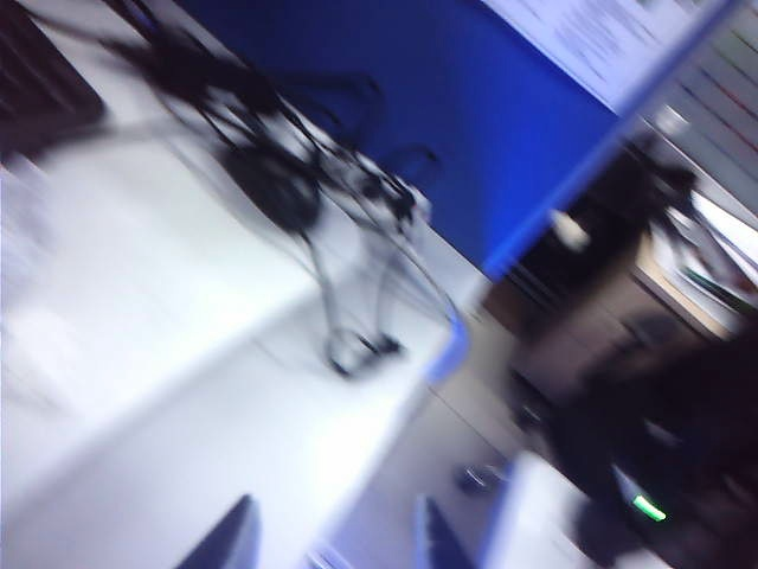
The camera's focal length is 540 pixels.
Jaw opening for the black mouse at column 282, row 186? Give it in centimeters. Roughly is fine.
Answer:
6 cm
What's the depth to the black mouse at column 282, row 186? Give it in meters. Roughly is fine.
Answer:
0.45 m
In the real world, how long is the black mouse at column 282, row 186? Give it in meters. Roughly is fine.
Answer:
0.09 m
